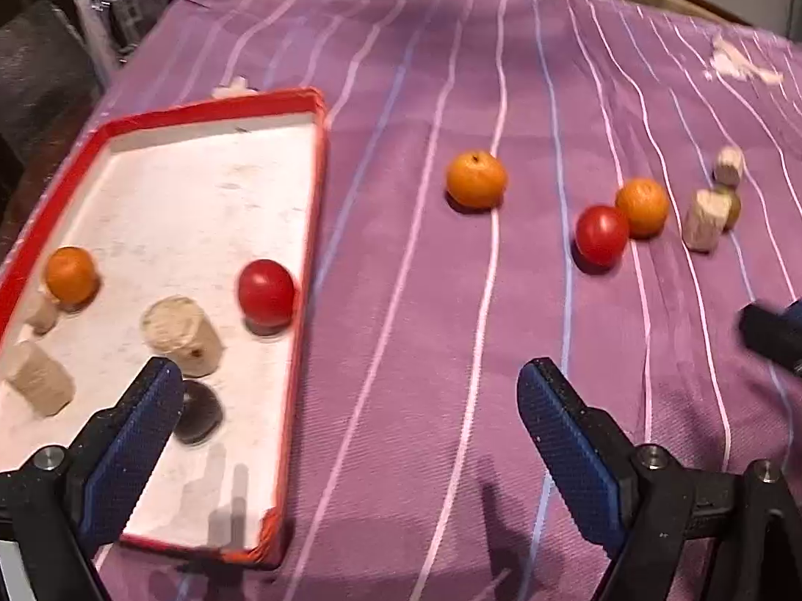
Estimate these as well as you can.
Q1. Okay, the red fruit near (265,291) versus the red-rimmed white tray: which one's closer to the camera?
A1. The red fruit

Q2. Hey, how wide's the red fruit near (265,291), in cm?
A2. 2.8 centimetres

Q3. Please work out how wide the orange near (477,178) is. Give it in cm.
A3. 3.5 centimetres

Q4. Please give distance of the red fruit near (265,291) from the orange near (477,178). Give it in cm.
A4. 13.1 centimetres

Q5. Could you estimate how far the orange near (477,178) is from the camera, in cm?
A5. 24.5 centimetres

